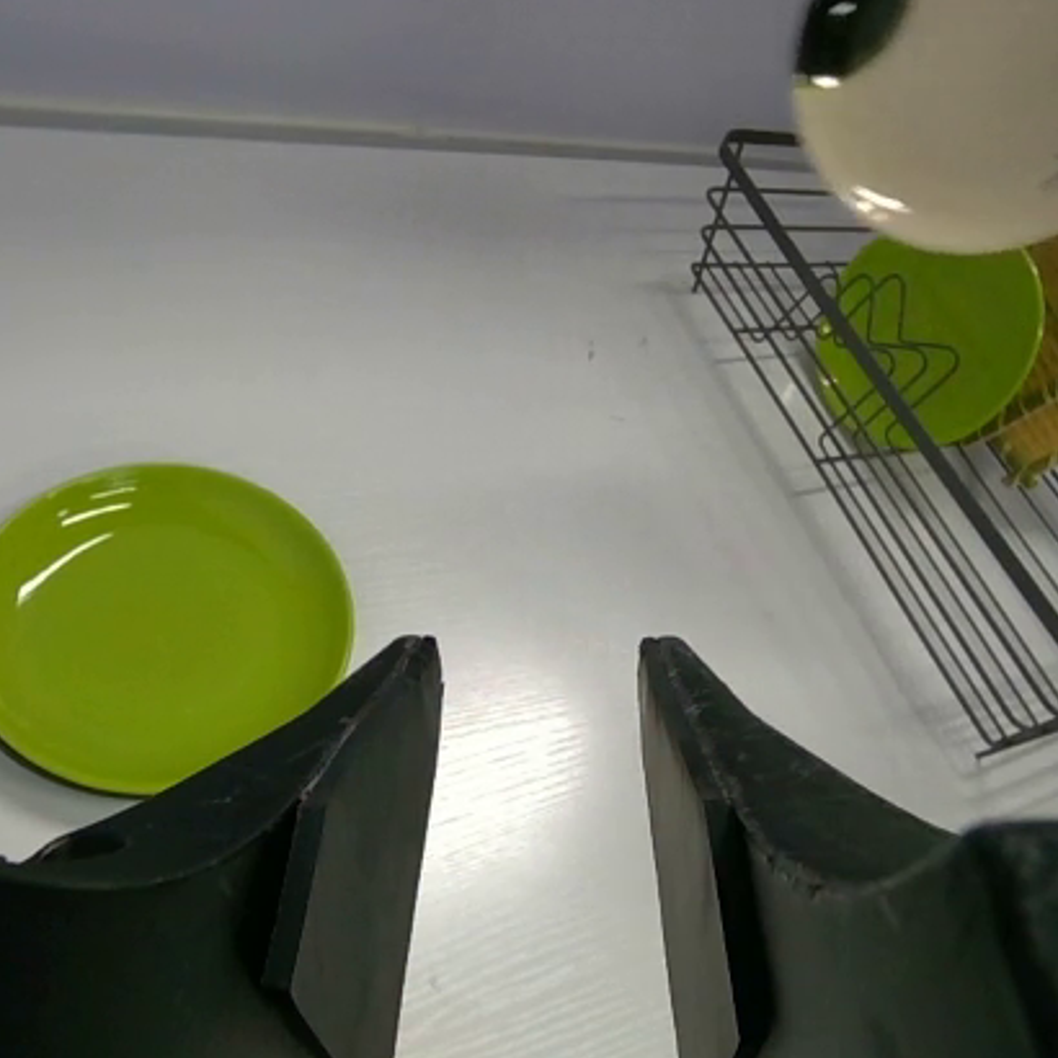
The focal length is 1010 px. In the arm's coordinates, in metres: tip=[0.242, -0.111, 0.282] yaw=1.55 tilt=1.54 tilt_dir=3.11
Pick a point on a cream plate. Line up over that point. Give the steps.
Cream plate: at (999, 65)
Where the gripper would land: (293, 1032)
Error right in the image ≈ 0.188 m
Error up in the image ≈ 0.308 m
Image right, in the arm's axes = (cos(yaw), sin(yaw)) = (cos(1.55), sin(1.55)) = (0.021, 1.000)
Image up, in the arm's axes = (-sin(yaw), cos(yaw)) = (-1.000, 0.021)
Move = error right × image right + error up × image up = 0.188 × (0.021, 1.000) + 0.308 × (-1.000, 0.021) = (-0.304, 0.194) m
Target = tip + move = (0.242, -0.111) + (-0.304, 0.194) = (-0.062, 0.083) m
Distance to move = √((-0.304)² + 0.194²) = 0.361 m
Lined up before the move (within 0.02 m)? 0.361 ≥ 0.02, so no
